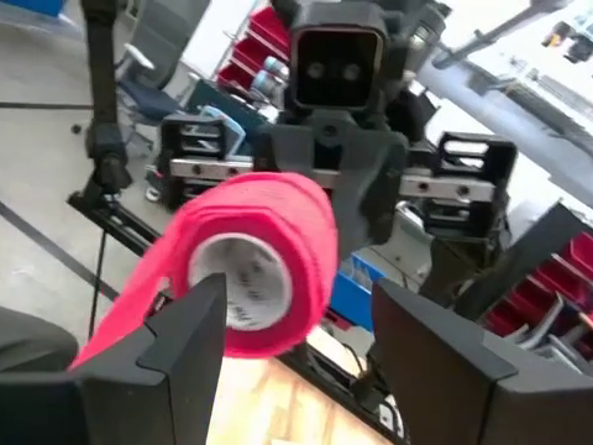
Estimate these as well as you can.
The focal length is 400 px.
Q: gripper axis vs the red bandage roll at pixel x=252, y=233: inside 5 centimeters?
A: Yep
